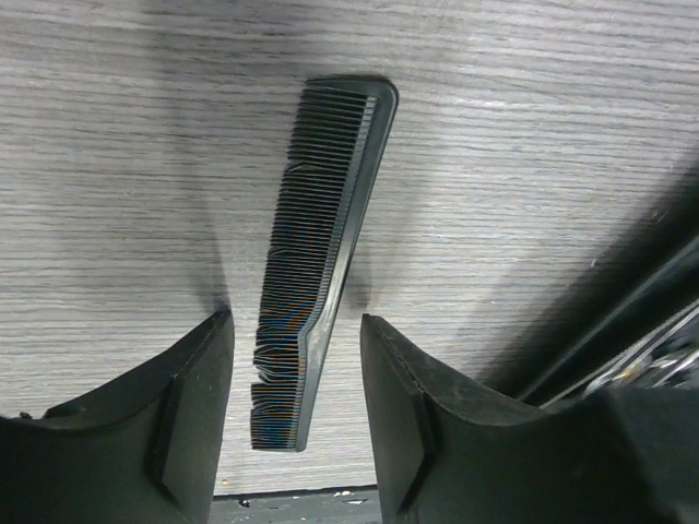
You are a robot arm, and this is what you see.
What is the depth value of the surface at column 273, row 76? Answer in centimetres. Approx. 10cm
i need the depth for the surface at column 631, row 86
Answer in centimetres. Approx. 12cm
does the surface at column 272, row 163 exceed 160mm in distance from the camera No
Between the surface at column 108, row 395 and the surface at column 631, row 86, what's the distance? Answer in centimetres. Approx. 13cm
